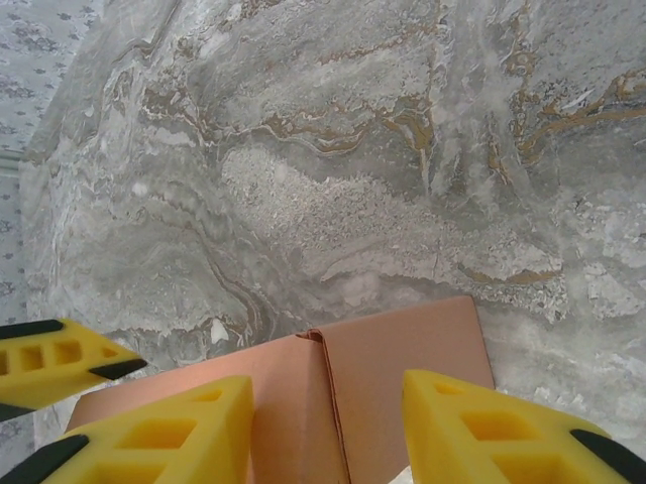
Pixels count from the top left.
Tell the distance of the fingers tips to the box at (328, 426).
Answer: 0.8 cm away.
